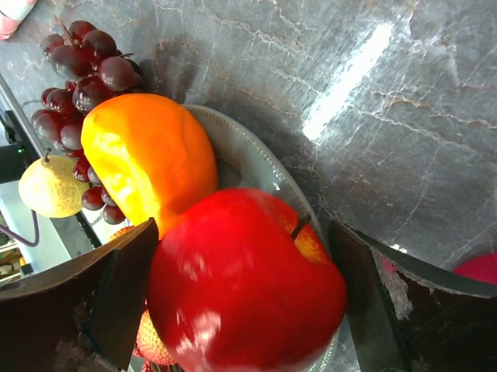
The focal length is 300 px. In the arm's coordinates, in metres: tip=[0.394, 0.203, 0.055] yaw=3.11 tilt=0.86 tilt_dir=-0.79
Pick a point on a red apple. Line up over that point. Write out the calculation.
Red apple: pixel (245, 287)
Spot straight below the gripper: (243, 229)
Error right in the picture ≈ 0.035 m
Error up in the picture ≈ 0.005 m (measured in the arm's xy plane; from this camera angle, the point appears below the landing spot)
Picture right, in the arm's axes = (cos(yaw), sin(yaw)) = (cos(3.11), sin(3.11)) = (-1.000, 0.032)
Picture up, in the arm's axes = (-sin(yaw), cos(yaw)) = (-0.032, -1.000)
Move = error right × picture right + error up × picture up = 0.035 × (-1.000, 0.032) + 0.005 × (-0.032, -1.000) = (-0.035, -0.004) m
New position = tip + move = (0.394, 0.203) + (-0.035, -0.004) = (0.359, 0.199) m
Distance to move = √((-0.035)² + (-0.004)²) = 0.035 m
Lined up before the move (within 0.02 m)? 0.035 ≥ 0.02, so no
